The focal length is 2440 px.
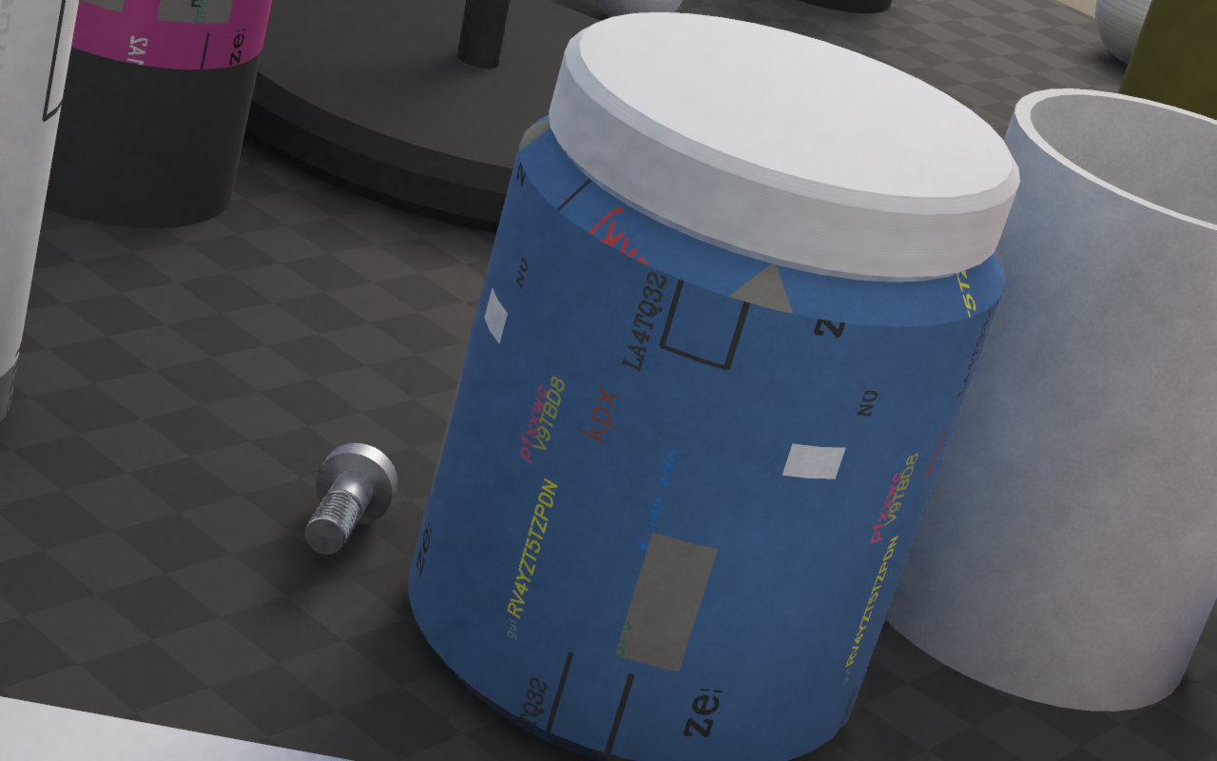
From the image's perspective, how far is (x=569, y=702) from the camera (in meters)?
0.412

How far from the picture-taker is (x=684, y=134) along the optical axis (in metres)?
0.378

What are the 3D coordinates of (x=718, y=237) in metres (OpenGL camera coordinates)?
(0.017, 0.022, -0.378)

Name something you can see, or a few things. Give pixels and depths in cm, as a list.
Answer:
- jar [707, 389]: 38.4 cm

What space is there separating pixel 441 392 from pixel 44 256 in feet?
0.309

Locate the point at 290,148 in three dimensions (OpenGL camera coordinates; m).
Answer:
(-0.080, 0.058, -0.615)

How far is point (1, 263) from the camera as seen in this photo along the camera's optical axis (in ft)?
1.439

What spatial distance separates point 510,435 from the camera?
406 millimetres

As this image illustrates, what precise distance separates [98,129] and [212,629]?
0.167 m

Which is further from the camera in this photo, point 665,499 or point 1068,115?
point 1068,115

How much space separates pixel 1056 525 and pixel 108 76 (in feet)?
0.770

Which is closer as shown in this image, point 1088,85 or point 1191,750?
point 1191,750

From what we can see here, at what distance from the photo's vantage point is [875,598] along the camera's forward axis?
1.381 feet

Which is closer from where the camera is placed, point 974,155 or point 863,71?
point 974,155

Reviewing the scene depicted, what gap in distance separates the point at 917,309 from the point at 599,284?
0.051m

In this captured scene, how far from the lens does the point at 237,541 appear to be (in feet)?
1.495

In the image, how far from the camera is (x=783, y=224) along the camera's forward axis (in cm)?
37.5

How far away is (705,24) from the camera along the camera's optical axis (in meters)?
0.432
